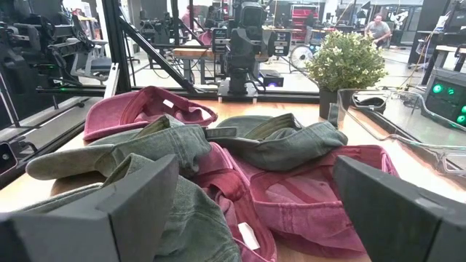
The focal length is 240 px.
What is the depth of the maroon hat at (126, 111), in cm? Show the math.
Actual span ≈ 24.2 cm
Endpoints: (87, 117), (197, 103)
Span in pixels = sqrt((197 - 87)^2 + (117 - 103)^2) = 111 px
Distance from the camera = focal length * actual span / span in pixels = 240 * 24.2 / 111 = 52.3 cm
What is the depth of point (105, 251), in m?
0.06
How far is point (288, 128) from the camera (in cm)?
48.4
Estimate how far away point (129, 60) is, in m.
0.74
